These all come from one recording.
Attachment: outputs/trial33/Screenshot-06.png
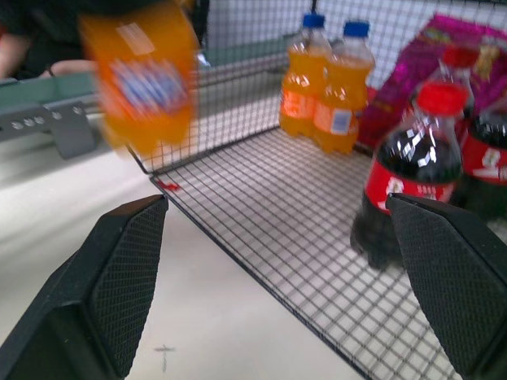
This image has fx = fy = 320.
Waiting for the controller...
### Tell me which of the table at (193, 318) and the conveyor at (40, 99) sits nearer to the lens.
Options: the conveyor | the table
the table

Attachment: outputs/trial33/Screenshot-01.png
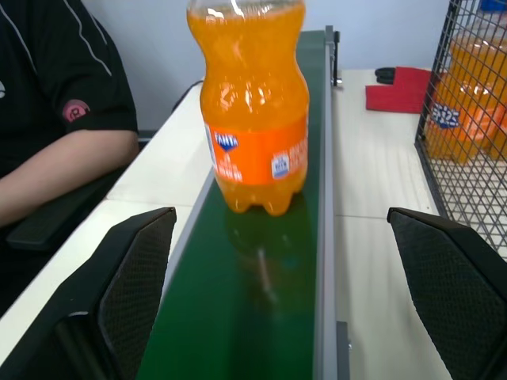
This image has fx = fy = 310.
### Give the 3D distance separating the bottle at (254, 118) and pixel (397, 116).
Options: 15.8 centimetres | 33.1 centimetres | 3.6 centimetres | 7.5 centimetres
33.1 centimetres

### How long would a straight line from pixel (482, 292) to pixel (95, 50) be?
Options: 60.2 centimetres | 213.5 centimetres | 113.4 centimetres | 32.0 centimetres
60.2 centimetres

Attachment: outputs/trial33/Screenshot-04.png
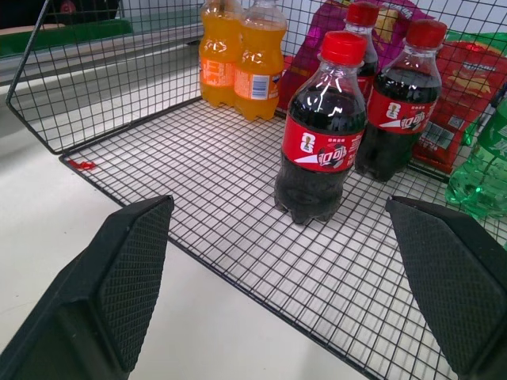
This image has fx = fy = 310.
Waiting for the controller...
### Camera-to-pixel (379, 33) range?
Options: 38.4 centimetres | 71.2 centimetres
38.4 centimetres

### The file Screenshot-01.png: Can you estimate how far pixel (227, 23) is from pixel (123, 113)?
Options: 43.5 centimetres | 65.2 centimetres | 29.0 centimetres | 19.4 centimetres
43.5 centimetres

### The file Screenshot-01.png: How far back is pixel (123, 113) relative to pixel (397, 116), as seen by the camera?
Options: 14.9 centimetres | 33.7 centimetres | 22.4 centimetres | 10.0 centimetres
10.0 centimetres

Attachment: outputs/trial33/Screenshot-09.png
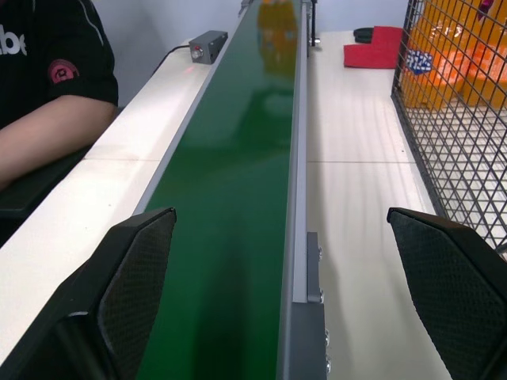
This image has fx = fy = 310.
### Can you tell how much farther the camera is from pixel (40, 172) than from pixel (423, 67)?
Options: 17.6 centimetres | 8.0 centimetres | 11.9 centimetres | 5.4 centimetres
11.9 centimetres

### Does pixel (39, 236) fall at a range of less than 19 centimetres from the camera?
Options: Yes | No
No

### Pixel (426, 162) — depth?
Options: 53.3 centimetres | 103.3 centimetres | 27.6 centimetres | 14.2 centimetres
27.6 centimetres

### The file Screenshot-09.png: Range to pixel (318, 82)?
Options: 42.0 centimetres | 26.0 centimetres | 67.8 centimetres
42.0 centimetres

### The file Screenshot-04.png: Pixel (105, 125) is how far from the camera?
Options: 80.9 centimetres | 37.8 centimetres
37.8 centimetres

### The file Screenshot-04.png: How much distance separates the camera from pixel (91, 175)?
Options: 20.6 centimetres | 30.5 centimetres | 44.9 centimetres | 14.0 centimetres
30.5 centimetres

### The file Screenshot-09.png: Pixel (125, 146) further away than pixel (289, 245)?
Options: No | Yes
Yes

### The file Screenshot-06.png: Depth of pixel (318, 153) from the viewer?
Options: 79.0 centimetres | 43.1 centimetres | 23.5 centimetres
43.1 centimetres

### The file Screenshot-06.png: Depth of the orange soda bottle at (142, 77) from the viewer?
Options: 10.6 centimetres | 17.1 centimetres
17.1 centimetres

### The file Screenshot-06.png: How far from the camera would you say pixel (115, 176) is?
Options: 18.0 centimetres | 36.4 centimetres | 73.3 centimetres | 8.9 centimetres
36.4 centimetres

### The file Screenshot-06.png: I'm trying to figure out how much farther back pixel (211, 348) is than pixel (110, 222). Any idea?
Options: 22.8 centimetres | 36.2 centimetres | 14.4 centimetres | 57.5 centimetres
14.4 centimetres

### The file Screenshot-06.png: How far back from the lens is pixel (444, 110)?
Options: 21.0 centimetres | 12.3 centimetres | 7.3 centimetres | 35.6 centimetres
21.0 centimetres

